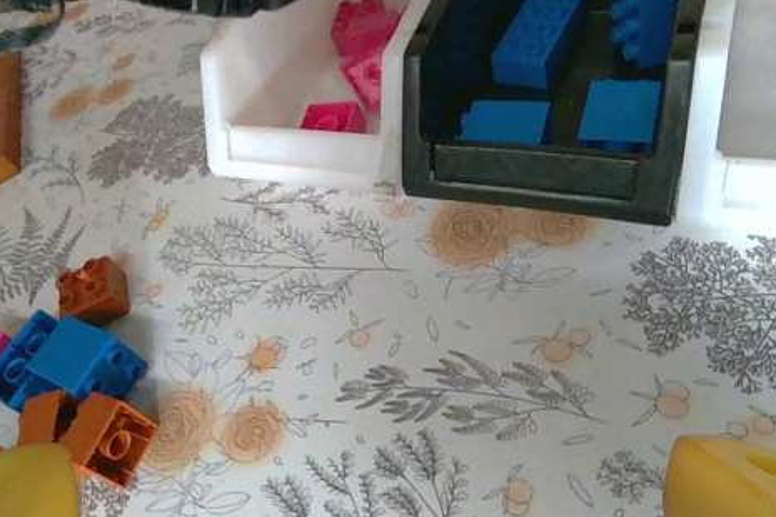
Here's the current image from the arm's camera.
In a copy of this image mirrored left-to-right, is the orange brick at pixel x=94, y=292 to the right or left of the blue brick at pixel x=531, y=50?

right

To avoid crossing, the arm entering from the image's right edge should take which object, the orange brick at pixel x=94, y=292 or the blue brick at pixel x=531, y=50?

the blue brick

